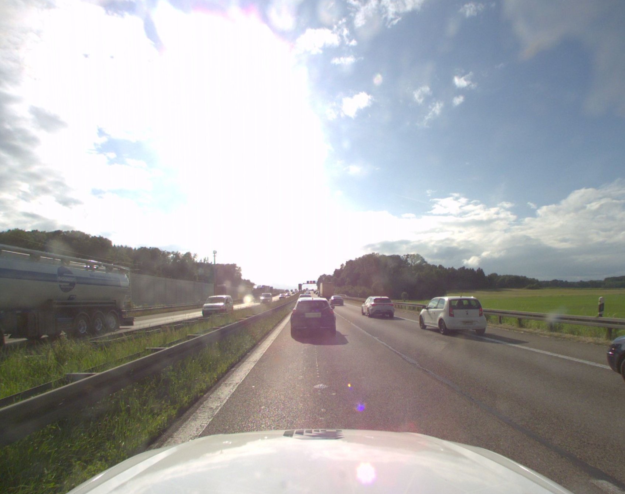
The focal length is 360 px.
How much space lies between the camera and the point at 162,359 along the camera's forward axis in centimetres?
546

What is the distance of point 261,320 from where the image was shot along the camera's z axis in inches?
594

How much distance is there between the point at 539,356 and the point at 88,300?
18711 mm

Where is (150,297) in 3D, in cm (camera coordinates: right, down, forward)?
(-2577, 805, 5626)

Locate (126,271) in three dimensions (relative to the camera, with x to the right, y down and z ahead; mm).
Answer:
(-11611, 1547, 22213)

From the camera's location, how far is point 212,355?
7.01 m

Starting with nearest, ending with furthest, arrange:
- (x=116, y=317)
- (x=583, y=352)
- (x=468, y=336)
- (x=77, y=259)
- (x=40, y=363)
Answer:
1. (x=40, y=363)
2. (x=583, y=352)
3. (x=468, y=336)
4. (x=77, y=259)
5. (x=116, y=317)

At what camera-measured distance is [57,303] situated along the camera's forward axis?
15.4 meters

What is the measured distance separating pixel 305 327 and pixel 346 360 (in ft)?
16.6

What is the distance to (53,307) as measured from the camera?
15.2 m

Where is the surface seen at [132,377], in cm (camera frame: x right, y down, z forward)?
(-231, 164, 437)

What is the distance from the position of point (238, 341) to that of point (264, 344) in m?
1.60

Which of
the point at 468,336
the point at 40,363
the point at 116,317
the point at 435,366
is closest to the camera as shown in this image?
the point at 40,363

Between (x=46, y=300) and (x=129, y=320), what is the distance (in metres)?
6.56

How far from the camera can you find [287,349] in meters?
10.1

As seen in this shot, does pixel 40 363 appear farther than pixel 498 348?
No

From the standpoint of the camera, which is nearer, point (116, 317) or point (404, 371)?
point (404, 371)

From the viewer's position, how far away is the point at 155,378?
5.13m

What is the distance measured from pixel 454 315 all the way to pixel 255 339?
24.0 ft

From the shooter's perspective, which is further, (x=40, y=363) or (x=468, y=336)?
(x=468, y=336)

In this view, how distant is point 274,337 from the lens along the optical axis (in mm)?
13006

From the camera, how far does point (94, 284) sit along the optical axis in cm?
1770

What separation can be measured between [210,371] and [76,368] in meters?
2.59
